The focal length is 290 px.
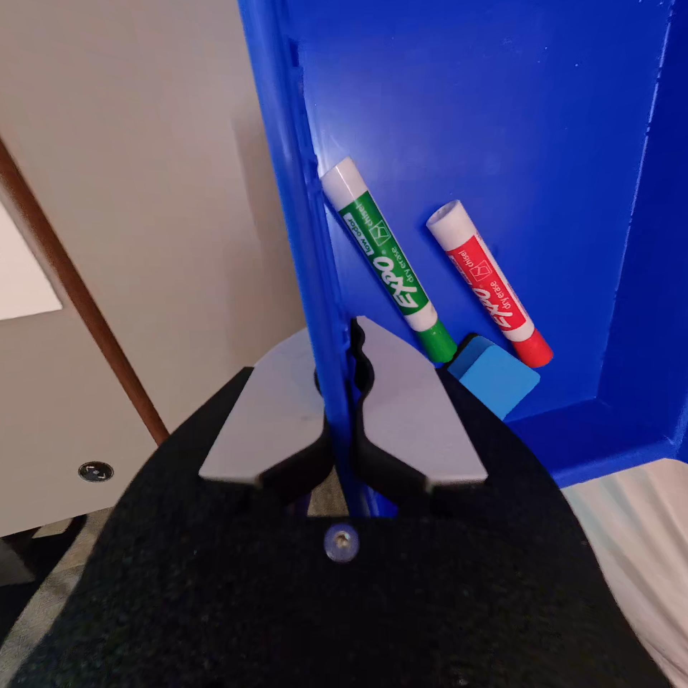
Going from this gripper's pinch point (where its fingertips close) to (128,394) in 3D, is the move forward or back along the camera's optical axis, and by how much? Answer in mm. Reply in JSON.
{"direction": "forward", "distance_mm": 175}

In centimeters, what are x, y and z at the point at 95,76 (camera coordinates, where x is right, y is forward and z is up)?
(-18.4, 21.4, 19.8)

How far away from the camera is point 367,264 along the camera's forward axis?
0.159 metres

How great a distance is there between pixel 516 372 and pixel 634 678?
0.154 meters

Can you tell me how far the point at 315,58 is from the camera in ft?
0.407

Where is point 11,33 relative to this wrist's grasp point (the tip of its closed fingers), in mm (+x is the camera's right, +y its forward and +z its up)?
(-225, 53, 200)

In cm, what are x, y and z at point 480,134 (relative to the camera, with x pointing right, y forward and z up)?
(6.9, 14.5, 10.5)

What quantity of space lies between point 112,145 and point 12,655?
1.699 metres

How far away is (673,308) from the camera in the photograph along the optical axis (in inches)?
6.51

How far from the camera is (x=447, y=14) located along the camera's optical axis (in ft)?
0.410

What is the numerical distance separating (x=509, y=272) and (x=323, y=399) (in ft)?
0.503

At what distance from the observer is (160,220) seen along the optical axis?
261mm

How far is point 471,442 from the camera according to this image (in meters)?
0.070

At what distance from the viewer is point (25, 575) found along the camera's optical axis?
1.728 feet

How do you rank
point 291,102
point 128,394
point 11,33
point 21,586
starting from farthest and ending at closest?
point 21,586 → point 128,394 → point 11,33 → point 291,102

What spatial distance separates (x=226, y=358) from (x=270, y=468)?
0.293 meters

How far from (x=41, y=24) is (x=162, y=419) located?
1.122 feet

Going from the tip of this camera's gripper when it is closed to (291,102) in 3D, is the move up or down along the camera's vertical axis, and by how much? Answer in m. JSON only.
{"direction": "up", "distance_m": 0.033}

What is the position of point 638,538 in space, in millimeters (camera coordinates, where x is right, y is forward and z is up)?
(449, 441, -298)

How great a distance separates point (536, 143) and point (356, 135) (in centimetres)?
9.6

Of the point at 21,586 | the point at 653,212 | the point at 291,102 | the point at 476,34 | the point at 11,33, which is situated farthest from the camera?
the point at 21,586

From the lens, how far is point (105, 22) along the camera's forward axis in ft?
0.668

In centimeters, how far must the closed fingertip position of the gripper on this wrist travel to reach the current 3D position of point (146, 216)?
23.3

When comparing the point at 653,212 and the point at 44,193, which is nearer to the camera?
the point at 653,212

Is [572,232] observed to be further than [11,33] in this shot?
No

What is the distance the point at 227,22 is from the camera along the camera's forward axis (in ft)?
0.715
